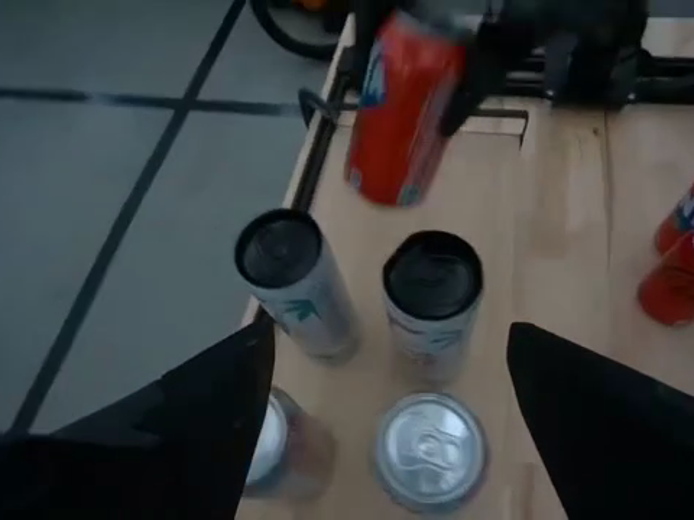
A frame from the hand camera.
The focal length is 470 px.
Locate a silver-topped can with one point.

column 430, row 448

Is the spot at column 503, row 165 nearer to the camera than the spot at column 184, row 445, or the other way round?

the spot at column 184, row 445

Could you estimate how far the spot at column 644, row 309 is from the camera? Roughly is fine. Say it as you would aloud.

fifty-two centimetres

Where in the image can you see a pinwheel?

no pinwheel in view

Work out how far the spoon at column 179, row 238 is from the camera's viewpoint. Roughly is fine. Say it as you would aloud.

spoon not found

